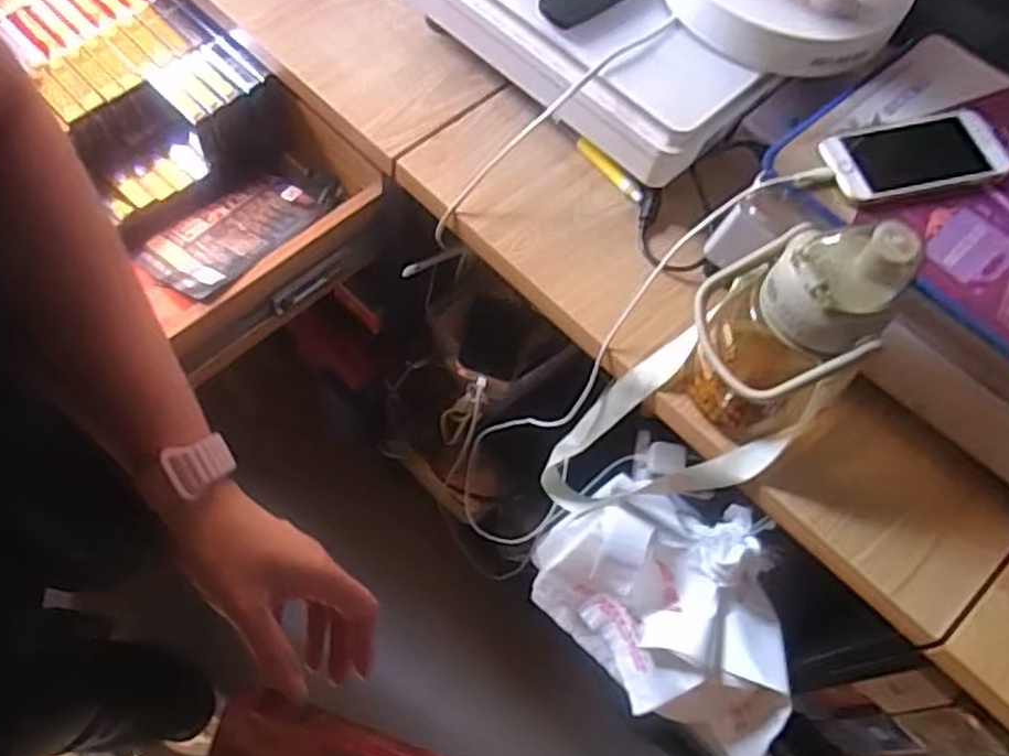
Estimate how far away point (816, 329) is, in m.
0.50
